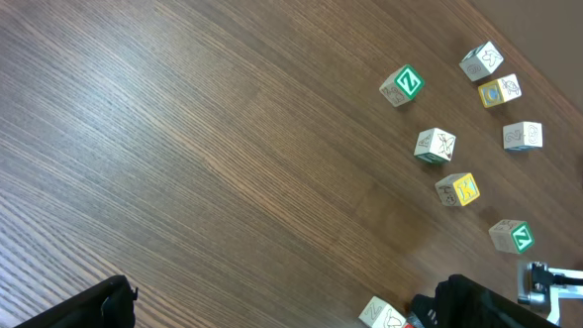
Input: In the camera's view, shifting the gripper which way, left or right, would narrow the sideways gap to the neighbour cube at [483, 59]?
Options: right | left
Output: right
Input: Compared with the pale cube at [435, 142], does the neighbour cube at [483, 59] have more room between it and the photo's top edge?
Options: yes | no
Output: no
